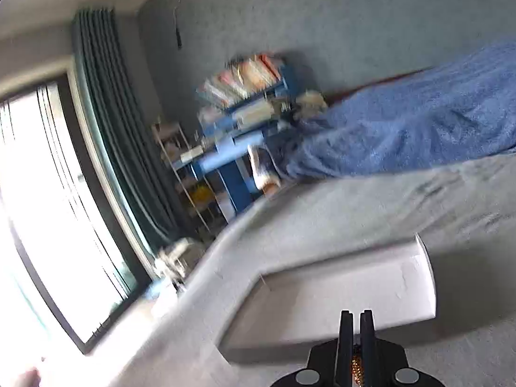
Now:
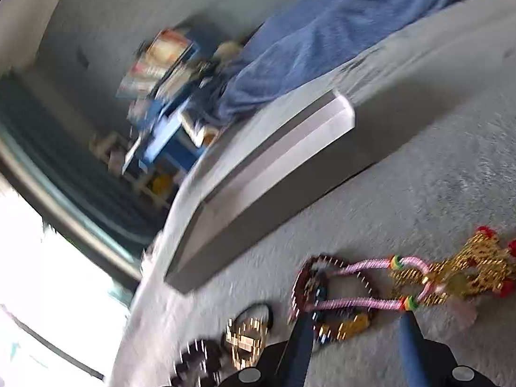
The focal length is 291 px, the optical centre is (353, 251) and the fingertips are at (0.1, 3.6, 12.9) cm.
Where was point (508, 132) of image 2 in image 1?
out of view
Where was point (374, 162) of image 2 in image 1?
[437, 338]
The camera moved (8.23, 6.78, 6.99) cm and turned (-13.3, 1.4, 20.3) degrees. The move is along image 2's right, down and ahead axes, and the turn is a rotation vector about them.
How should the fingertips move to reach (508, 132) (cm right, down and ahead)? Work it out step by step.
Same point in image 1: out of view, so can't triangulate
Depth by eye ≈ 16.8 cm
Right of the camera ≈ 10.8 cm
Down from the camera ≈ -8.2 cm
Offset = (right, down, depth) − fingertips = (10.8, -8.2, 16.8) − (0.1, 3.6, 12.9) = (10.7, -11.8, 3.9) cm
Is that point where the fingertips would close? no
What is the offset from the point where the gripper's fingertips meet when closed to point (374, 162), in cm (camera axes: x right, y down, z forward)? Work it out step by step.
Same point in image 1: (437, 338)
Lens distortion: too large to triangulate
Depth by eye ≈ 24.4 cm
Right of the camera ≈ 1.9 cm
Down from the camera ≈ -7.7 cm
Offset = (right, down, depth) − fingertips = (1.9, -7.7, 24.4) − (0.1, 3.6, 12.9) = (1.8, -11.3, 11.5) cm
Is that point where the fingertips would close? no
